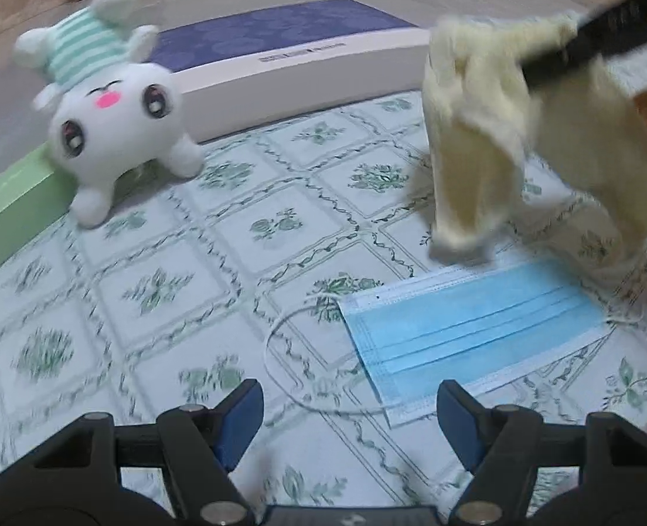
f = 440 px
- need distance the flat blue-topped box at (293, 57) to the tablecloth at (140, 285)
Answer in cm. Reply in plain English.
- Straight-line distance, the flat blue-topped box at (293, 57) to the tablecloth at (140, 285): 27.8 cm.
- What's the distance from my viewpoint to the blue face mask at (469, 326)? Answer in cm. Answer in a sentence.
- From where the picture was taken, the blue face mask at (469, 326) is about 26.2 cm away.
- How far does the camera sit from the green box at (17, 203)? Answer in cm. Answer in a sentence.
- The estimated depth of the green box at (17, 203) from the camera is 30.7 cm.
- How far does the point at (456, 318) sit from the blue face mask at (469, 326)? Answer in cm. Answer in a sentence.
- Measured point to point, the blue face mask at (469, 326) and the point at (456, 318) are 1.0 cm apart.
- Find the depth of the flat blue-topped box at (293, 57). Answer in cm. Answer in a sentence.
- The camera is separated from the flat blue-topped box at (293, 57) by 41.8 cm.
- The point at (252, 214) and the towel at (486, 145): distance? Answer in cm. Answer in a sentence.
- The point at (252, 214) and the towel at (486, 145) sit about 18.3 cm from each other.
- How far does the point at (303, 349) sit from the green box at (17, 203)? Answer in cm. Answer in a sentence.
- From the green box at (17, 203) to the point at (303, 349) it is 27.8 cm.
